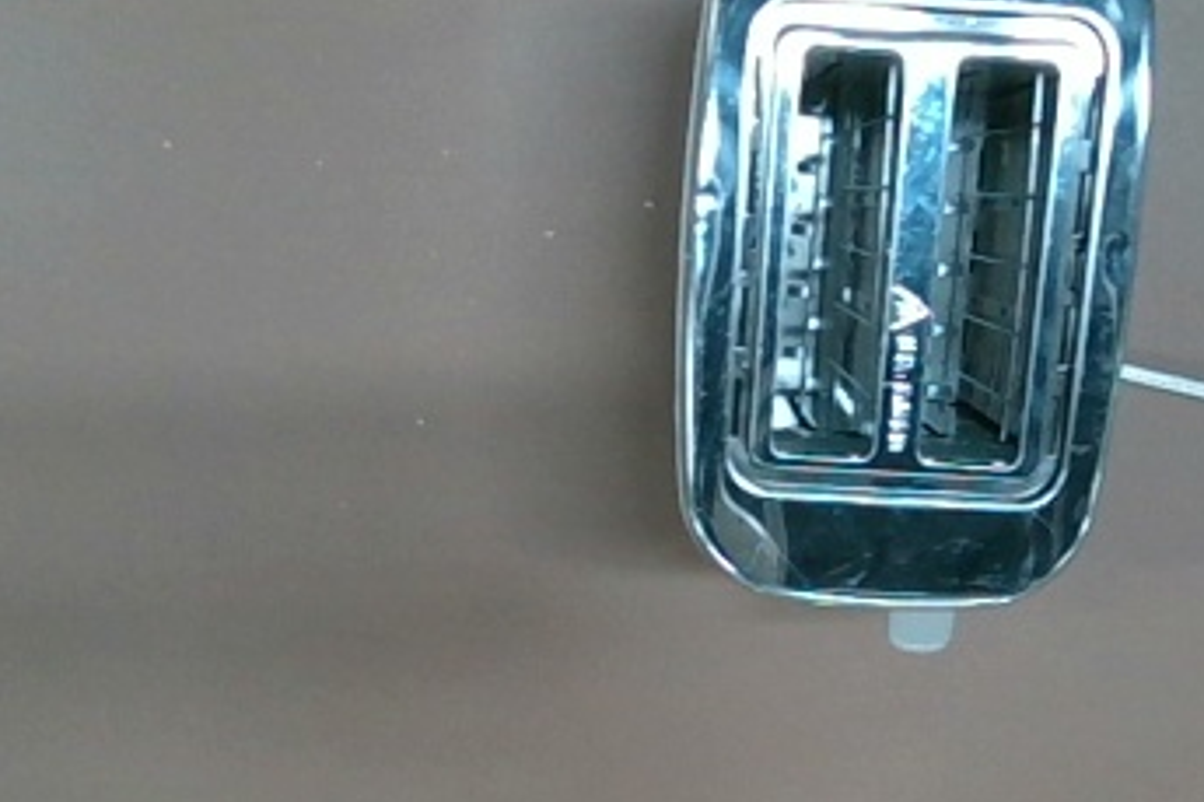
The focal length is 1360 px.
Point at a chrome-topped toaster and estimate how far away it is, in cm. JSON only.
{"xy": [918, 243], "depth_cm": 45.7}
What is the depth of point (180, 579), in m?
0.674
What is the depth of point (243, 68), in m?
0.620
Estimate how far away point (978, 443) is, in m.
0.487
